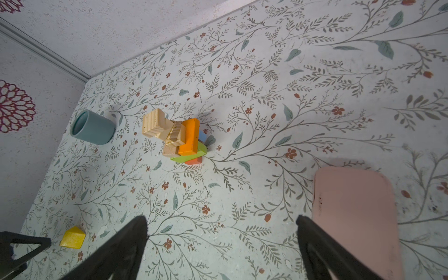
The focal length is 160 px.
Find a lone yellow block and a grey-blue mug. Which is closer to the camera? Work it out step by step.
Lone yellow block: at (72, 237), depth ≈ 35.4 cm
Grey-blue mug: at (92, 127), depth ≈ 41.0 cm
Depths: 35.4 < 41.0
Closer to the camera: lone yellow block
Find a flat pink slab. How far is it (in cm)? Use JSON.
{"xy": [356, 218], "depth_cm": 16.1}
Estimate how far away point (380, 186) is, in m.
0.16
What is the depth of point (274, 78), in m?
0.30
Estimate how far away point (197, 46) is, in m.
0.44
